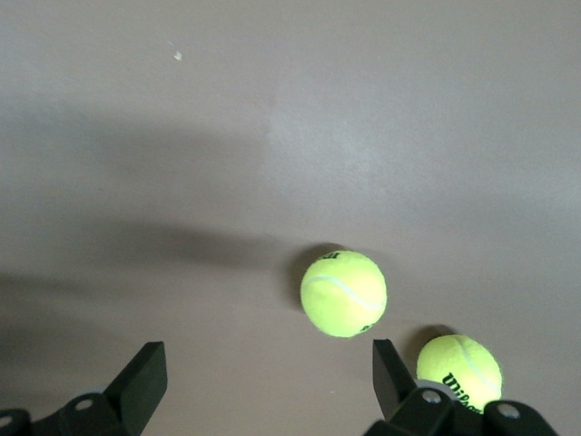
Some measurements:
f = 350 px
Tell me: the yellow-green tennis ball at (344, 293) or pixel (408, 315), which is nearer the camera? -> The yellow-green tennis ball at (344, 293) sits closer.
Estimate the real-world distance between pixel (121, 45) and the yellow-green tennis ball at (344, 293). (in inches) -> I get 9.6 inches.
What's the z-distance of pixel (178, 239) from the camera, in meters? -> 0.288 meters.
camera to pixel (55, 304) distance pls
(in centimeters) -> Approximately 28.6 centimeters.
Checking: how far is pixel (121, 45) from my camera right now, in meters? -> Roughly 0.255 meters from the viewpoint.
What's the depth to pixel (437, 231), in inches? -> I'd estimate 12.4 inches.
